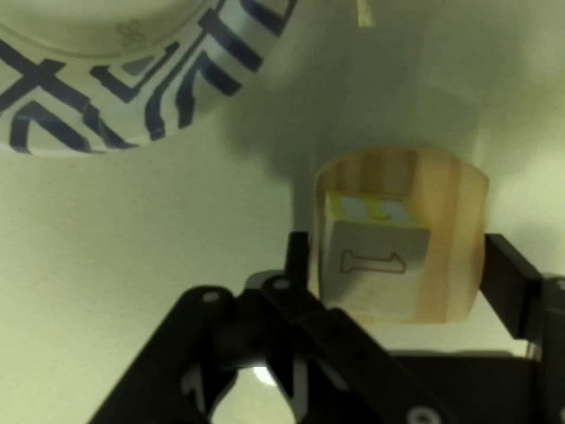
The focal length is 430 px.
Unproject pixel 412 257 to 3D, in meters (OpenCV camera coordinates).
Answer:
(0.039, 0.013, 0.126)

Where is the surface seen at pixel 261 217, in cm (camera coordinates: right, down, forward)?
(-0.8, 0.2, 17.7)

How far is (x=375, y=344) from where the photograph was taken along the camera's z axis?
8.9 cm

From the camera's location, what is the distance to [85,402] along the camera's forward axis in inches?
8.30

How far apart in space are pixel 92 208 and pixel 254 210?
0.064 m

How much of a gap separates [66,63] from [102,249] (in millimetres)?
73

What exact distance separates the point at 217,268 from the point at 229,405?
7.2 centimetres

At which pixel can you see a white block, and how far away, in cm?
[373,265], 12.9 cm

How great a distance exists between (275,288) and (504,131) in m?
0.112

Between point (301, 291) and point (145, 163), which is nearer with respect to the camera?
point (301, 291)

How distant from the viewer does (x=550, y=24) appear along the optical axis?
14.9 cm

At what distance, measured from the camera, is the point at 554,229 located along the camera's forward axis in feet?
0.577

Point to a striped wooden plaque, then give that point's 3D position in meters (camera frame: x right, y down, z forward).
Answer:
[452,235], at (0.062, 0.009, 0.152)

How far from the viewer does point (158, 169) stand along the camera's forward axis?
172 mm

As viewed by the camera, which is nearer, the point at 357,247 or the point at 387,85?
the point at 357,247

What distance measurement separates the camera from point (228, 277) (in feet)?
0.613

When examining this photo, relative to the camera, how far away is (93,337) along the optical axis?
0.199 metres

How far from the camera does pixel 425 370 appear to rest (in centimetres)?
8.8

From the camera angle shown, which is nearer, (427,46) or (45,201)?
(427,46)
